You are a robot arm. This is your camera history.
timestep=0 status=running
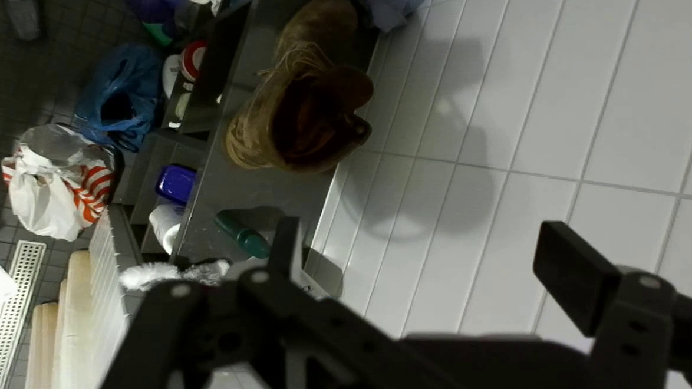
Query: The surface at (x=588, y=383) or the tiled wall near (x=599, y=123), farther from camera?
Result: tiled wall near (x=599, y=123)
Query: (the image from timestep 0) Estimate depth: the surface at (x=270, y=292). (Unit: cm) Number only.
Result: 10.8
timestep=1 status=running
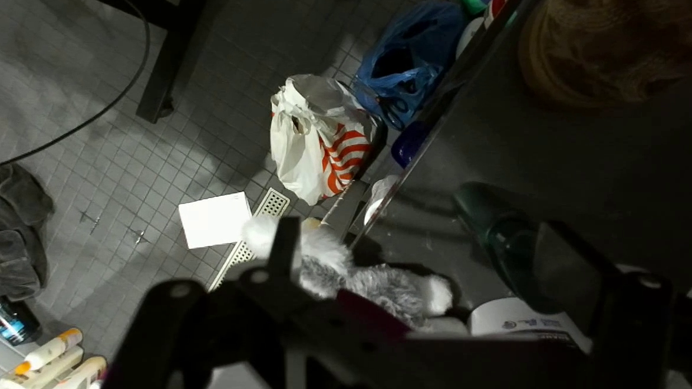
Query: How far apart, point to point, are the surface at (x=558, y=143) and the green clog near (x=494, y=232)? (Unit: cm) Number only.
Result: 13.5
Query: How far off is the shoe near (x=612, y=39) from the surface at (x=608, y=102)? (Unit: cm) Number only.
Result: 6.6
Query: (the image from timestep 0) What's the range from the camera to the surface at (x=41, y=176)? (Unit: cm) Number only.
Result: 108.9
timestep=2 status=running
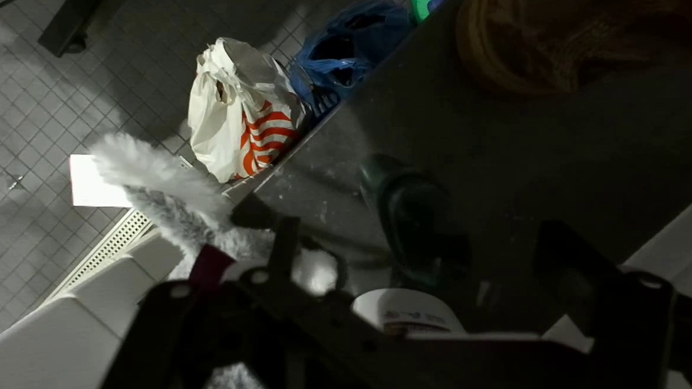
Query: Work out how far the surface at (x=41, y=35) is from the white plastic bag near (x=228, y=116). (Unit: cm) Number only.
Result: 50.2
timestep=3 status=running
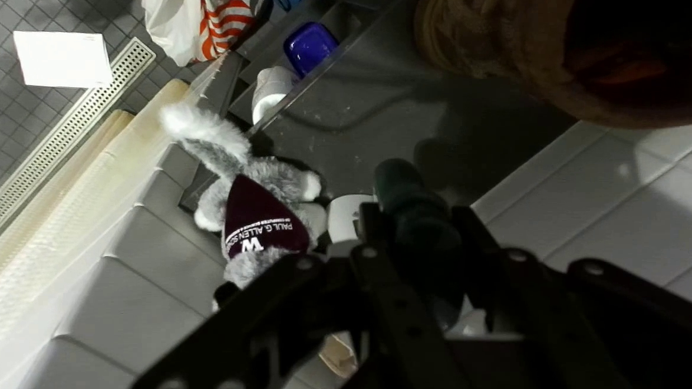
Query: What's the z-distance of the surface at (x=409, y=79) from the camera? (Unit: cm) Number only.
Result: 37.9
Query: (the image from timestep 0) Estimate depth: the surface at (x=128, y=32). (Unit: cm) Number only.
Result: 133.6
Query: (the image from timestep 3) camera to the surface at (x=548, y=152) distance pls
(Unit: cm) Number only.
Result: 41.8
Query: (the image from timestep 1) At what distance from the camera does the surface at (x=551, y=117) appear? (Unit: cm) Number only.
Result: 29.5
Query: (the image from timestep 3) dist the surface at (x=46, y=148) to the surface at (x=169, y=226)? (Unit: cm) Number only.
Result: 107.8
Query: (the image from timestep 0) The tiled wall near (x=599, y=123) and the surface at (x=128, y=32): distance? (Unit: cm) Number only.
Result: 138.8
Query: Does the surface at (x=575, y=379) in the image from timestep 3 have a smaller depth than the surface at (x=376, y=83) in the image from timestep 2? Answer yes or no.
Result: yes
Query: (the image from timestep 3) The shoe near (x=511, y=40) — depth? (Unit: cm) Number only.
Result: 24.0
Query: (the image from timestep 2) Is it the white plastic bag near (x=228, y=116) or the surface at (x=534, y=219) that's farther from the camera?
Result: white plastic bag near (x=228, y=116)
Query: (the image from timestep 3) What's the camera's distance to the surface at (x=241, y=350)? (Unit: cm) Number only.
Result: 8.7
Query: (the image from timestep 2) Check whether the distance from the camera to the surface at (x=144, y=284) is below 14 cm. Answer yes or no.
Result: no
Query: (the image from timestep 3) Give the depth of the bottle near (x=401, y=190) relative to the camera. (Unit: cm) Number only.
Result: 17.1
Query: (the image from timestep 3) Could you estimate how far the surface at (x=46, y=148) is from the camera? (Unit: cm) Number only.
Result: 119.0
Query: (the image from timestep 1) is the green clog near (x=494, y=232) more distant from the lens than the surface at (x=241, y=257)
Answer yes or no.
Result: no
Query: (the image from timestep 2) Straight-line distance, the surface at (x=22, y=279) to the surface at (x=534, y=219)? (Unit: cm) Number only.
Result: 133.7
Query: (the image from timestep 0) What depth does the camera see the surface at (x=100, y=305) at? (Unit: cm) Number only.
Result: 84.2
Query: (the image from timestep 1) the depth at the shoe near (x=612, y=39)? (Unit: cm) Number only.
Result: 19.6
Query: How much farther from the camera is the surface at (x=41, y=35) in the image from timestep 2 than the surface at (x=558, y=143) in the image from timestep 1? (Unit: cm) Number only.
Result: 73.5
